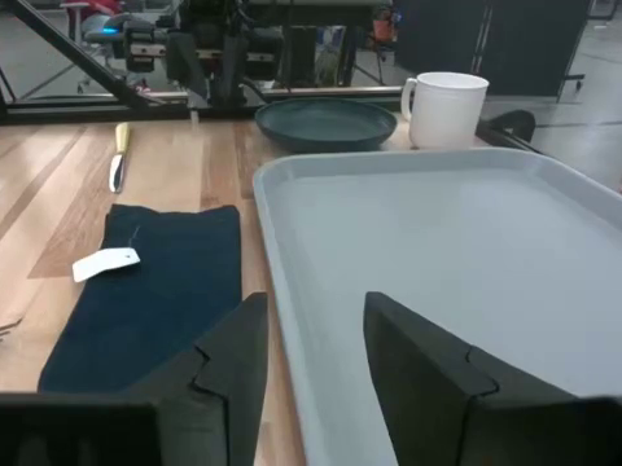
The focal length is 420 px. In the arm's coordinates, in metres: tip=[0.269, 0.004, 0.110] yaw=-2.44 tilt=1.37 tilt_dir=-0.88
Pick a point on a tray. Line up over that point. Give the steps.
Tray: at (469, 259)
Where the gripper would land: below the image
Offset right in the image ≈ 0.158 m
Offset up in the image ≈ 0.208 m
Image right, in the arm's axes = (cos(yaw), sin(yaw)) = (cos(-2.44), sin(-2.44)) = (-0.764, -0.645)
Image up, in the arm's axes = (-sin(yaw), cos(yaw)) = (0.645, -0.764)
Move = offset right * image right + offset up * image up = 0.158 * (-0.764, -0.645) + 0.208 * (0.645, -0.764) = (0.013, -0.261) m
New position = tip + move = (0.269, 0.004) + (0.013, -0.261) = (0.282, -0.257) m
Length of the move = sqrt(0.013^2 + (-0.261)^2) = 0.261 m
Lined up before the move (within 0.02 m)? 0.261 >= 0.02, so no
